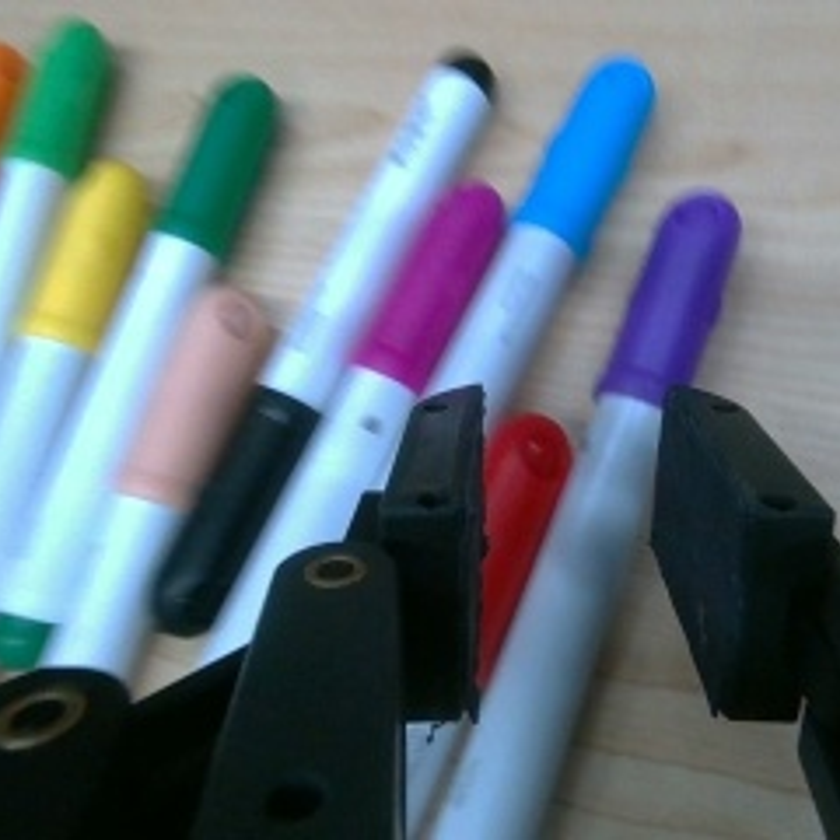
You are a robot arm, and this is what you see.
Measured from the camera's view, what's the offset of the blue-capped marker @ <596, 138> from the purple cap @ <691, 260> in left/right, up/down and forward/back?
Left by 0.6 inches / up by 1.1 inches / forward by 0.5 inches.

Considering only width, is the purple cap @ <691, 260> narrow enough to pass between fingers opened to 1.4 inches? (Y/N)
Y.

